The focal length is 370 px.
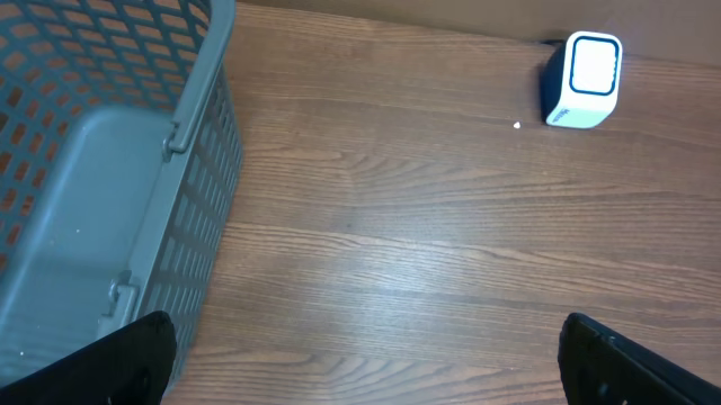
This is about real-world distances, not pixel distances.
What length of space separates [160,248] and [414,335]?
1.170ft

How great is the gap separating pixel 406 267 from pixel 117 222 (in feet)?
1.314

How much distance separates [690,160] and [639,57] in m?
0.203

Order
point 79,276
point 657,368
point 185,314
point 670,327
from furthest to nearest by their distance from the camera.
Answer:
point 670,327, point 79,276, point 185,314, point 657,368

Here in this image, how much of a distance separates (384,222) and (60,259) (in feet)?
1.427

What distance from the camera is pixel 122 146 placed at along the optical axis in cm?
52.4

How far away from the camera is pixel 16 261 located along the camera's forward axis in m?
0.460

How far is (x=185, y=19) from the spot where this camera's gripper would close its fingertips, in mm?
356

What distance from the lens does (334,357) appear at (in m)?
0.474

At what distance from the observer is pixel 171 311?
0.333 metres

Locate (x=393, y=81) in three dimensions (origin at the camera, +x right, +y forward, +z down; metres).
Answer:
(0.050, 0.597, -0.200)

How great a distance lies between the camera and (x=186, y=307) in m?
0.383

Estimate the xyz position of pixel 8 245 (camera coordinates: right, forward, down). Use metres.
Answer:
(-0.438, 0.447, 0.052)

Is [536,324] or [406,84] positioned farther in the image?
[406,84]

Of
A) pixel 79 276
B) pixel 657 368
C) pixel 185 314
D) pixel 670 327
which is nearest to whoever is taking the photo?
pixel 657 368

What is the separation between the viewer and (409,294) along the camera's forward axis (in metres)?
0.504

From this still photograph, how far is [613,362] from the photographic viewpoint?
2.77 inches

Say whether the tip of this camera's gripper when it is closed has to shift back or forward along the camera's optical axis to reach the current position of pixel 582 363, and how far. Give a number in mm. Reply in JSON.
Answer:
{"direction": "back", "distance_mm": 17}

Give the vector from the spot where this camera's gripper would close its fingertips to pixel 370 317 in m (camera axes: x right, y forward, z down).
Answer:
(0.010, 0.396, 0.120)

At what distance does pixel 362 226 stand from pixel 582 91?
1.275 feet

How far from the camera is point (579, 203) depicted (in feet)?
1.853

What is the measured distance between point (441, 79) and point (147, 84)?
1.430 feet

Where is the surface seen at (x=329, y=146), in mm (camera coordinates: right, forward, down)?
(-51, 556, -86)

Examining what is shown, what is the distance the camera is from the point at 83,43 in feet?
1.310

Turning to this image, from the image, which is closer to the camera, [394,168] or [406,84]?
[394,168]

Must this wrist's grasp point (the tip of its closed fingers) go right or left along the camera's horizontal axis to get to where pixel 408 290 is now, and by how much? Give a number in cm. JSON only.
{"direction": "right", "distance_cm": 6.3}

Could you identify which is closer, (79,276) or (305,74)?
(79,276)
